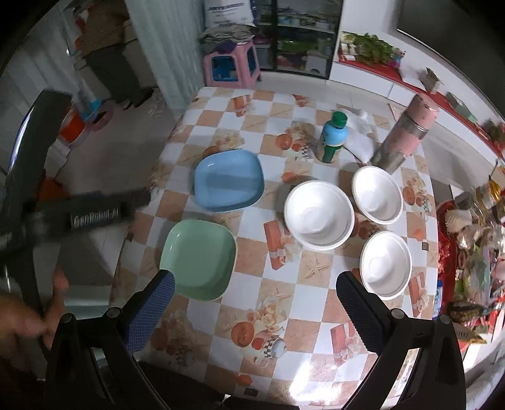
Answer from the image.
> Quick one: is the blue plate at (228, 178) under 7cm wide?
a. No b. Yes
a
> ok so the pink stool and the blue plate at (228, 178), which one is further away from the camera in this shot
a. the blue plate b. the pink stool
b
